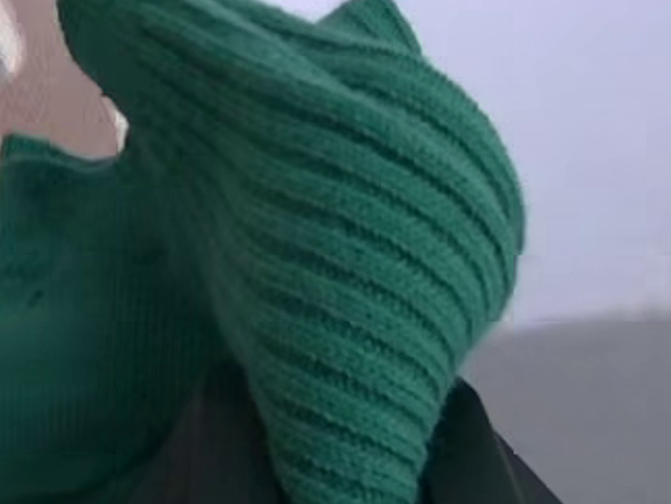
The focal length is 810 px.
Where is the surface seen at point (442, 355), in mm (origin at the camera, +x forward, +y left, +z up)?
(68, -9, -9)

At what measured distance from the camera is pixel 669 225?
2.316 feet

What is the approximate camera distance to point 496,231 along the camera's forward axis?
70mm

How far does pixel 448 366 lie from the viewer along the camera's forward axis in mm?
69

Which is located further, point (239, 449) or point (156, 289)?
point (156, 289)

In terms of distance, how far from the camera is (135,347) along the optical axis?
106 mm

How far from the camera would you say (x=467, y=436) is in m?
0.071

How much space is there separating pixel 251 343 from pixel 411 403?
0.046ft

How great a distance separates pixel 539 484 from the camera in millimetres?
67

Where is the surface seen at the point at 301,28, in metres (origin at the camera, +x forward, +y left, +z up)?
(0.076, 0.003, 0.021)

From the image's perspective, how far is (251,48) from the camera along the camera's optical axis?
7.2cm

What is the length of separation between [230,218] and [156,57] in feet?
0.061

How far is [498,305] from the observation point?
73 millimetres

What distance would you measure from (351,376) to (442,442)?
0.012m

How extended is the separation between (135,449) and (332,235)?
53 mm

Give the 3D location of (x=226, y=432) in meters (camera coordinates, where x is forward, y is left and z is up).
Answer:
(0.067, 0.009, -0.015)

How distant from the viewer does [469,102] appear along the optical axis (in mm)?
71

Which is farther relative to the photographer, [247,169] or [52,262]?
[52,262]
